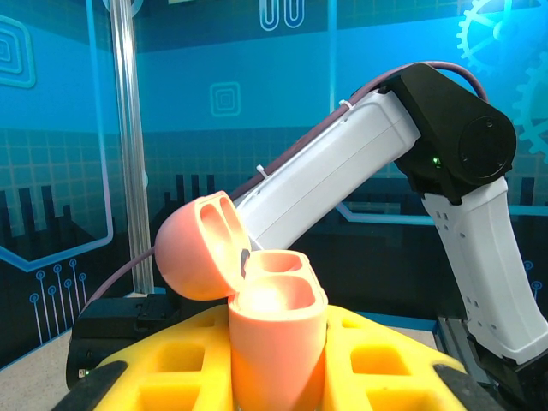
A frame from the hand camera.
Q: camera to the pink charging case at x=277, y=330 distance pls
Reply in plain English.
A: Close to 0.061 m.
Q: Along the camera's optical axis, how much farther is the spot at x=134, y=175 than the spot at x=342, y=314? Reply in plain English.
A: My estimate is 0.760 m.
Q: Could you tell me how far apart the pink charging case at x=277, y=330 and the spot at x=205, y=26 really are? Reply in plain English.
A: About 0.822 m, straight-line.
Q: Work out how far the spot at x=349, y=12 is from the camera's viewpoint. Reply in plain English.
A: Estimated at 0.655 m.
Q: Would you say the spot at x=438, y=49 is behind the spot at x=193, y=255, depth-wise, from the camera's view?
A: yes
